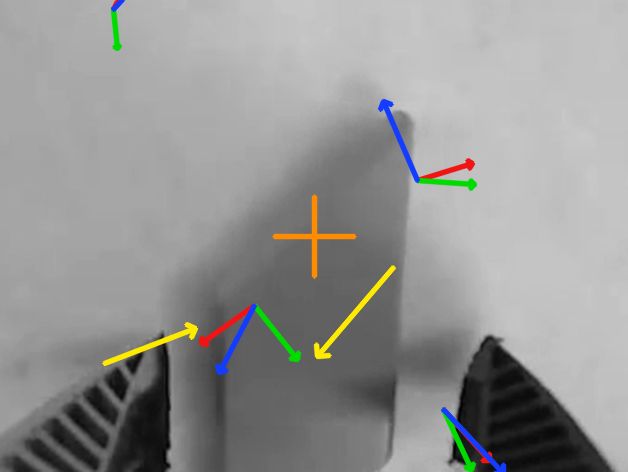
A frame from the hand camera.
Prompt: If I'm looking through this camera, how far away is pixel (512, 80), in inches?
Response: 4.5 inches

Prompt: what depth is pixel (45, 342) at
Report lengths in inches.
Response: 4.6 inches

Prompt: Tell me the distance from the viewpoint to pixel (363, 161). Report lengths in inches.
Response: 4.4 inches

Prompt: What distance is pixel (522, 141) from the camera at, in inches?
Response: 4.6 inches

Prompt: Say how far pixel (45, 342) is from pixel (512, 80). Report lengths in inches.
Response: 2.9 inches

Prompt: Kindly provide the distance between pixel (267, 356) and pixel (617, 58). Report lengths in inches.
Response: 2.4 inches

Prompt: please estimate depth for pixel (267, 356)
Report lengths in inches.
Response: 4.6 inches

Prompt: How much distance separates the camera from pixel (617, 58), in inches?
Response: 4.6 inches

